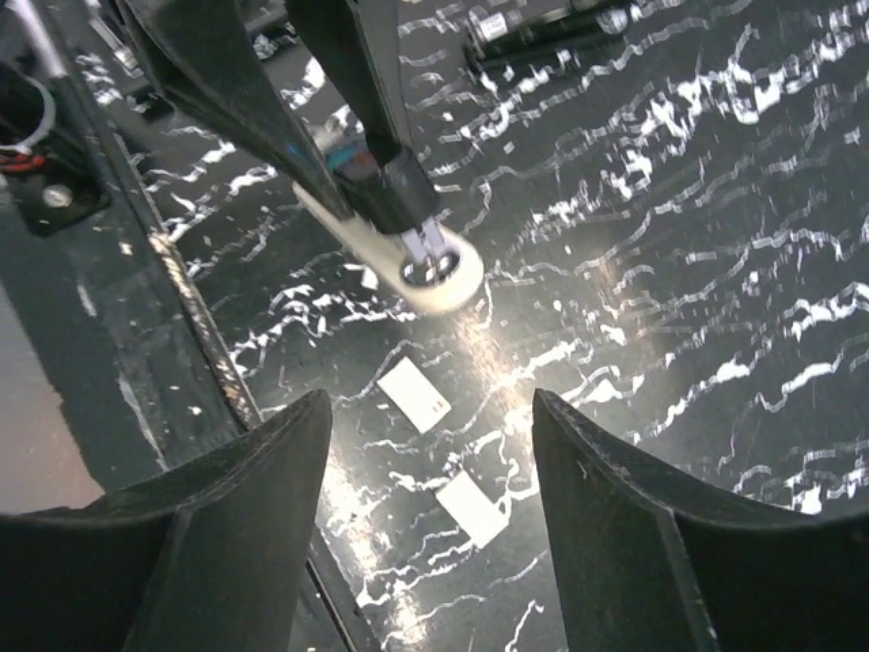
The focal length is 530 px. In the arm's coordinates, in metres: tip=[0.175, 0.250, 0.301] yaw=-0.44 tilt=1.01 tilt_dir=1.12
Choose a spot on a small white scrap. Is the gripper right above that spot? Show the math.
Small white scrap: pixel (463, 499)
Going straight down, the gripper lands at: (424, 408)
Offset right in the image ≈ 0.031 m
Offset up in the image ≈ -0.070 m
Image right, in the arm's axes = (cos(yaw), sin(yaw)) = (cos(-0.44), sin(-0.44)) = (0.905, -0.426)
Image up, in the arm's axes = (-sin(yaw), cos(yaw)) = (0.426, 0.905)
Move = offset right × image right + offset up × image up = 0.031 × (0.905, -0.426) + (-0.070) × (0.426, 0.905) = (-0.002, -0.077) m
Target = tip + move = (0.175, 0.250) + (-0.002, -0.077) = (0.173, 0.173) m
Distance to move = √((-0.002)² + (-0.077)²) = 0.077 m
Lined up (within 0.02 m)? 0.077 ≥ 0.02, so no
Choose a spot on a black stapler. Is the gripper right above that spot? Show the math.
Black stapler: pixel (505, 40)
Going straight down, the gripper lands at: (424, 408)
Offset right in the image ≈ 0.066 m
Offset up in the image ≈ 0.303 m
Image right, in the arm's axes = (cos(yaw), sin(yaw)) = (cos(-0.44), sin(-0.44)) = (0.905, -0.426)
Image up, in the arm's axes = (-sin(yaw), cos(yaw)) = (0.426, 0.905)
Move = offset right × image right + offset up × image up = 0.066 × (0.905, -0.426) + 0.303 × (0.426, 0.905) = (0.189, 0.246) m
Target = tip + move = (0.175, 0.250) + (0.189, 0.246) = (0.364, 0.496) m
Distance to move = √(0.189² + 0.246²) = 0.310 m
Lined up (within 0.02 m)? 0.310 ≥ 0.02, so no
